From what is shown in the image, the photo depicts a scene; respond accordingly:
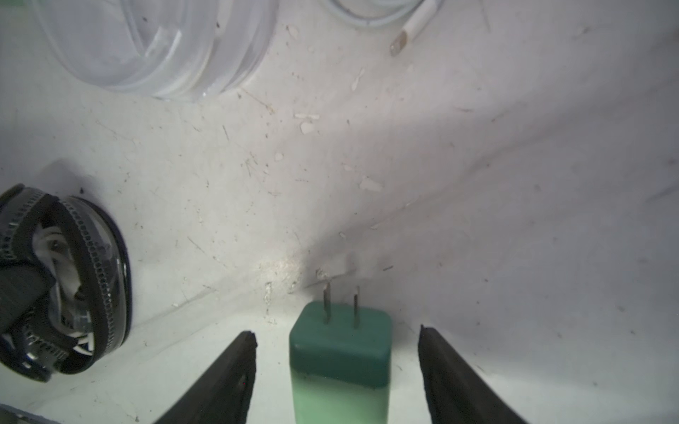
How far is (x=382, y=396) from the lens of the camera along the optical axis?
9.2 centimetres

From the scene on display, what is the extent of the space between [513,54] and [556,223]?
2.32 inches

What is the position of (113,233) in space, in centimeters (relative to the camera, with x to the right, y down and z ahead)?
(-13.3, 1.5, 14.3)

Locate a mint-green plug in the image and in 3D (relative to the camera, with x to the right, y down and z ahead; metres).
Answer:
[340,367], at (0.002, 0.058, 0.093)

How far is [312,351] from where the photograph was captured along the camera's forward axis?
95mm

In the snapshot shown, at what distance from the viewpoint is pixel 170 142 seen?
0.123 metres

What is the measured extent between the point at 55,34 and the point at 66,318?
0.137 meters

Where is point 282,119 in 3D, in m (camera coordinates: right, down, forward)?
(-0.024, -0.036, 0.106)

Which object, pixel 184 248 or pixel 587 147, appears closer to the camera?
pixel 587 147

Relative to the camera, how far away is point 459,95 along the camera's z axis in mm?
88

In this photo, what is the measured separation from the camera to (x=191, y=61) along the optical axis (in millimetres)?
81

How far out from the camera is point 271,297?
12.5cm

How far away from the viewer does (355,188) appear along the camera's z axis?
0.104 metres

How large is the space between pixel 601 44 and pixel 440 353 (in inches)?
4.20

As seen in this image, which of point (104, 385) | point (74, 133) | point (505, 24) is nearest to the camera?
point (505, 24)

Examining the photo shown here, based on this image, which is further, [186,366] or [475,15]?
[186,366]

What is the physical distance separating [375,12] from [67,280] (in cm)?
20.4

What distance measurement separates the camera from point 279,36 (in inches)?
3.94
